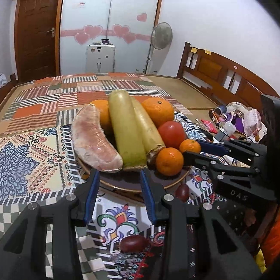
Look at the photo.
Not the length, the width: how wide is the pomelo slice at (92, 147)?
4.5 centimetres
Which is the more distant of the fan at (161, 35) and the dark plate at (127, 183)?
the fan
